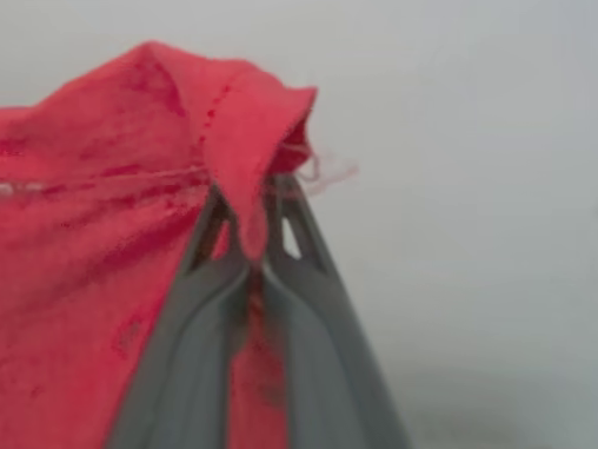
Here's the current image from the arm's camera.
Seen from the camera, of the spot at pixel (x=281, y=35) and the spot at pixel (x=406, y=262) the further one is the spot at pixel (x=406, y=262).
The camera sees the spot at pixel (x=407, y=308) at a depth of 57 cm.
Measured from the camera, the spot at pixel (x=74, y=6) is 40 cm away.
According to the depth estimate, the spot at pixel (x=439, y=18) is 40 cm from the camera.
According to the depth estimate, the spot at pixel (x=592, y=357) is 60 cm from the camera.
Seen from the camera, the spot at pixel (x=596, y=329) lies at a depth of 58 cm.
